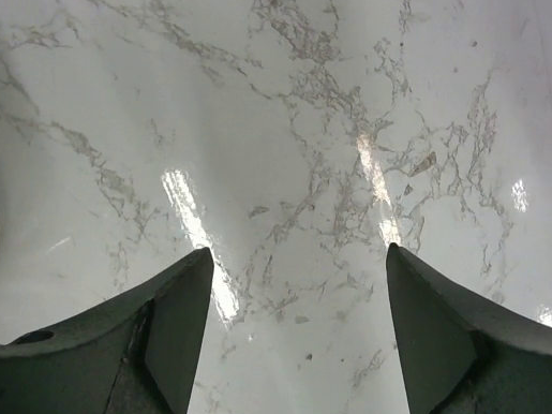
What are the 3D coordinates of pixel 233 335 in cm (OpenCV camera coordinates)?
(-3.2, 9.6, 31.9)

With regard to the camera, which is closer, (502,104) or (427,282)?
(427,282)

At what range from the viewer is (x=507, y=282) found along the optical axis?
1.100ft

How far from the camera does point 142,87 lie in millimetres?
275

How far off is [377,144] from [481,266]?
13.5 centimetres

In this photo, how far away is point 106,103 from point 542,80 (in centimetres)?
31.2

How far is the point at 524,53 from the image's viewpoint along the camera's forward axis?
29.6 centimetres

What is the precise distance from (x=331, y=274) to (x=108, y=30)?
223 mm

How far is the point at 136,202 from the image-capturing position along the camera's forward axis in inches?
11.43

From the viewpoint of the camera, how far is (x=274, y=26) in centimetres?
27.5

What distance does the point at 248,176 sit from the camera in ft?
0.966

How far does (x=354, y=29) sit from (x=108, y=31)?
158mm

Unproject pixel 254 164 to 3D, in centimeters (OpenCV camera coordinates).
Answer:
(-1.4, -2.9, 29.3)

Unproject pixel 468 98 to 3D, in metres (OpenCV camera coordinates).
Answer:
(0.142, -0.080, 0.299)

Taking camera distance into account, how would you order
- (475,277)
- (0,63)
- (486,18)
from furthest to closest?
(475,277) > (486,18) > (0,63)

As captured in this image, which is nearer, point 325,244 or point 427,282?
point 427,282

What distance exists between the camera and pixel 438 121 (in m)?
0.300

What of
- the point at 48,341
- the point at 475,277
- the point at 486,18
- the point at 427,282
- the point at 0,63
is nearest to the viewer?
the point at 48,341

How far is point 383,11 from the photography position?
28.0cm

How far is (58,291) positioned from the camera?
0.297 m

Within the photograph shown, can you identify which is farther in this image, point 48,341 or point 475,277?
point 475,277

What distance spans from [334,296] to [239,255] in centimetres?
8.0

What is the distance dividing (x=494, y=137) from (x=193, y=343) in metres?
0.278
